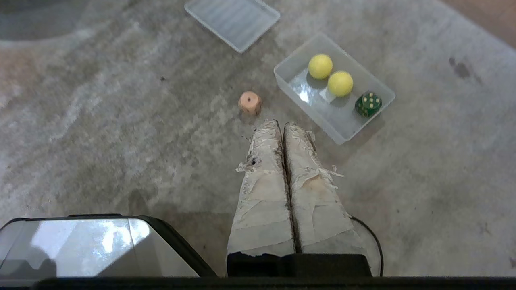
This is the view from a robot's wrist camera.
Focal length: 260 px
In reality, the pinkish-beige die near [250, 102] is six centimetres wide.
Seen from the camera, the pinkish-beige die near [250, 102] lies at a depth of sixty-nine centimetres.
